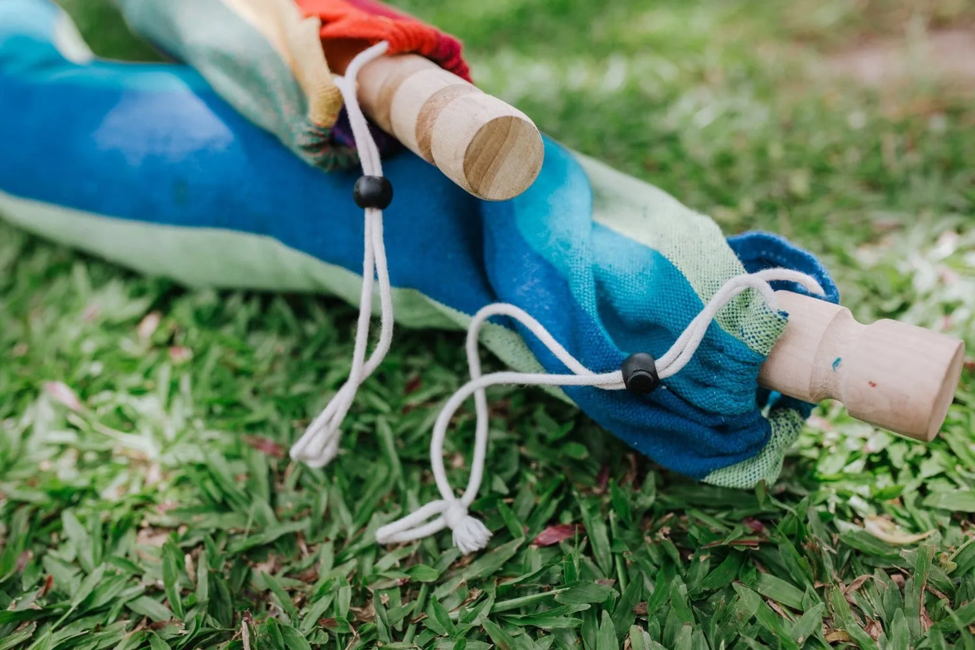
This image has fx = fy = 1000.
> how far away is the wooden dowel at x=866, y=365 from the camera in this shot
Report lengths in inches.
13.0 in
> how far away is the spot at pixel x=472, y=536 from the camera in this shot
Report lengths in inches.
16.0 in
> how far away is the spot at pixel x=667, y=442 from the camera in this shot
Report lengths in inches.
15.6 in
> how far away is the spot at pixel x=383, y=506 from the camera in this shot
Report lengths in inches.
17.2 in
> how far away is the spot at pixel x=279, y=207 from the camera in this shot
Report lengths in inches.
17.9 in
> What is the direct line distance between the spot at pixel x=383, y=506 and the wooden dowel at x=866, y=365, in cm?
21.1 cm
